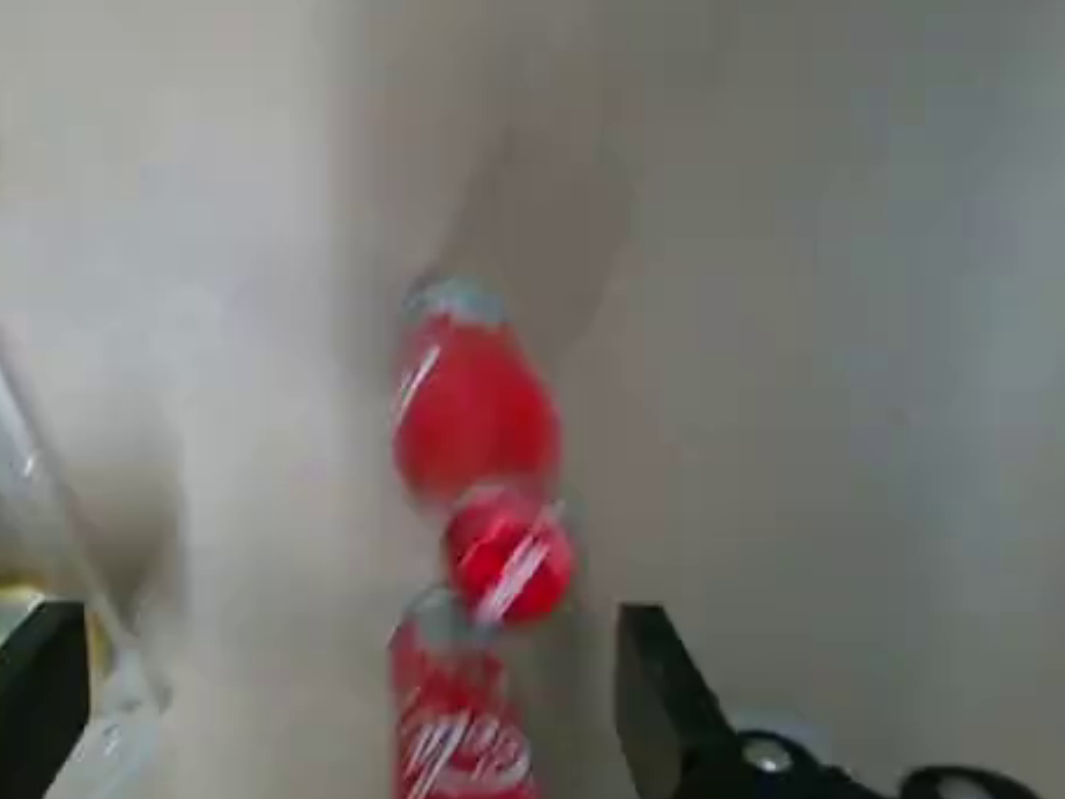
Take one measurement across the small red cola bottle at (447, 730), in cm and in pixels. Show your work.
Real size: about 4.6 cm
Edges: (397, 733), (521, 728)
Size in pixels = sqrt((521 - 397)^2 + (733 - 728)^2) = 124 px
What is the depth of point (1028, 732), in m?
0.436
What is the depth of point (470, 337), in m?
0.304
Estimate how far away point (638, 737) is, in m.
0.127
